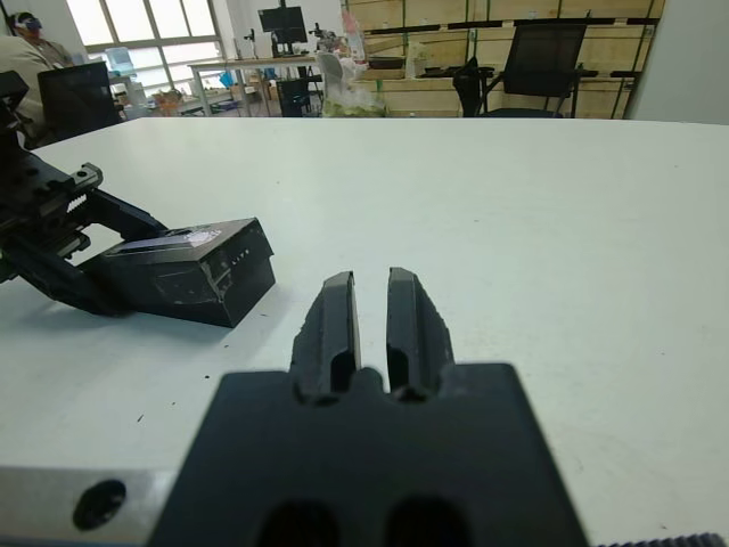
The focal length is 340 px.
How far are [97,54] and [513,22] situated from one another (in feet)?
12.364

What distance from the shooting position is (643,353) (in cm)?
16.2

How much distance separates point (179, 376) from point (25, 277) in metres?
0.137

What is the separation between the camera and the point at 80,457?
0.438 ft

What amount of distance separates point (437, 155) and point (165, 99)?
4.415 meters

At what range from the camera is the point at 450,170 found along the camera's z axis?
392 mm

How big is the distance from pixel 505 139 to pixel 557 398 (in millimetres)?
438

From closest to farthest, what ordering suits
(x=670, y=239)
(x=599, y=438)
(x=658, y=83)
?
(x=599, y=438) < (x=670, y=239) < (x=658, y=83)

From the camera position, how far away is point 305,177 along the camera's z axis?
1.323 feet

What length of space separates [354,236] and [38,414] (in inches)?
8.42

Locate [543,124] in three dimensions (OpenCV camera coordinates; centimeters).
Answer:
(26.4, -26.4, 53.1)

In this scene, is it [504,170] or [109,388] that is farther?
[504,170]

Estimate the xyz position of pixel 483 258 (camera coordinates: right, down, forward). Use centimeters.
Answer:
(7.6, -2.4, 24.0)

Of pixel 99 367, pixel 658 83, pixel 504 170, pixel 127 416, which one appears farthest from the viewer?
pixel 658 83

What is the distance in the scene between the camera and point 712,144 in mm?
420

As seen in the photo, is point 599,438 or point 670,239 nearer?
point 599,438

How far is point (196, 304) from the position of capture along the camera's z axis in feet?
0.624

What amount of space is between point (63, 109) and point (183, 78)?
2810mm

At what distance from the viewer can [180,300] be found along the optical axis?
192mm

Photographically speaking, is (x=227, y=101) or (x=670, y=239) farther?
(x=227, y=101)

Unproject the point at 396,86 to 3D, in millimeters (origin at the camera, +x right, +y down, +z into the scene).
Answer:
(140, -1401, 2293)

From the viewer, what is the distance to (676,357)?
0.522ft

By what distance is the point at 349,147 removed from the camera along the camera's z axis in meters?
0.495
